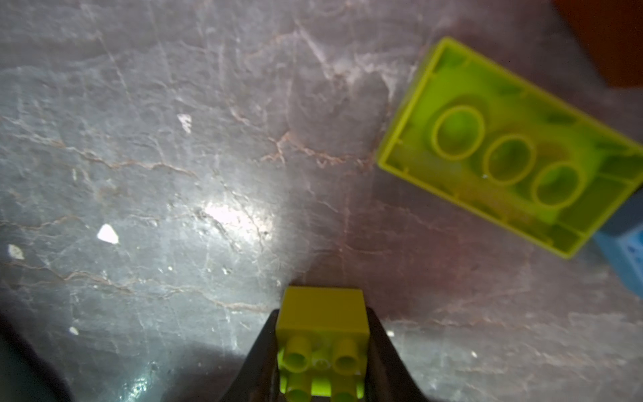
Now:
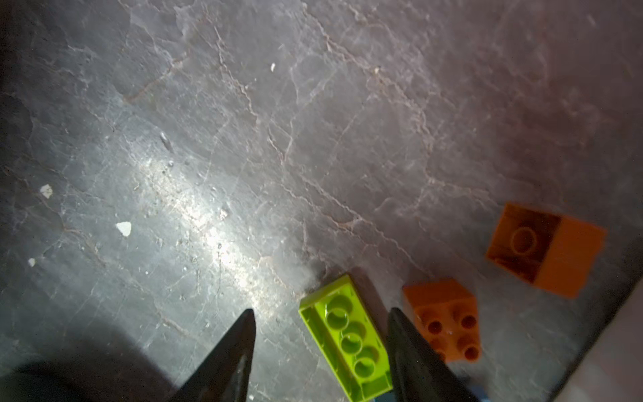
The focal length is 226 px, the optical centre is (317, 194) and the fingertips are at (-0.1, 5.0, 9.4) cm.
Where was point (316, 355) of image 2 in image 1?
[449, 229]
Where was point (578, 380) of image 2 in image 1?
out of view
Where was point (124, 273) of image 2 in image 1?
[151, 285]
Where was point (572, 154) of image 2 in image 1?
out of view
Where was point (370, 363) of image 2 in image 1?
[564, 168]
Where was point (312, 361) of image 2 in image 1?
[449, 241]
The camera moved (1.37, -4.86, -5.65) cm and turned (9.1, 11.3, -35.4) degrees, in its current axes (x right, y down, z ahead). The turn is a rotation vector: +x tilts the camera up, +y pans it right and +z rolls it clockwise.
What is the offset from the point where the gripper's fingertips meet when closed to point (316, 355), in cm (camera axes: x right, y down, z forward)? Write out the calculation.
Same point in image 1: (449, 229)
Lens distortion: small, but non-square pixels can throw off triangulation
Depth by eye: about 14.0 cm
Right of the camera: about -0.1 cm
Down from the camera: about 9.4 cm
From the fingertips = (right, down, depth) - fingertips = (-0.1, 9.4, 14.0) - (-0.1, 5.0, 9.4) = (0.0, 4.4, 4.6) cm
If I closed now, would that point be between the fingertips? no
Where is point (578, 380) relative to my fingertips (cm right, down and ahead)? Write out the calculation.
Same point in image 1: out of view, so can't triangulate
Depth by eye: about 12.8 cm
Right of the camera: about 14.8 cm
Down from the camera: about 9.9 cm
From the fingertips = (right, down, depth) - fingertips = (14.8, 9.9, 12.8) - (-0.1, 5.0, 9.4) = (14.9, 4.9, 3.4) cm
If I closed now, would that point be between the fingertips? no
